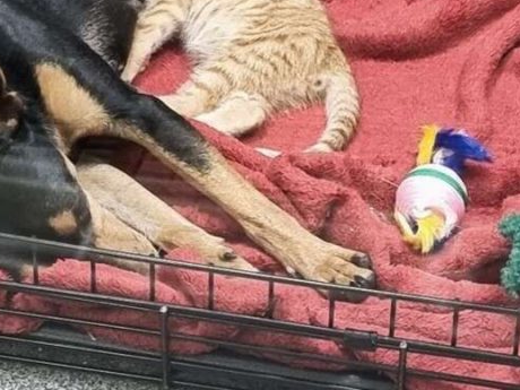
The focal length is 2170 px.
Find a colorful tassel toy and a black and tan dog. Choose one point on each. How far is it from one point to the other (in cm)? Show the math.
Colorful tassel toy: pixel (435, 188), depth ≈ 201.0 cm
Black and tan dog: pixel (63, 43), depth ≈ 214.7 cm
Offset across the image ≈ 38.0 cm
Depth offset = 214.7 - 201.0 = 13.7 cm
Straight-line distance = √(offset across the image² + depth offset²) = √(38.0² + 13.7²) = 40.4 cm
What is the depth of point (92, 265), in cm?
199.3
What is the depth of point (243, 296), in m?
1.98
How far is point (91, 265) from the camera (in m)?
1.99
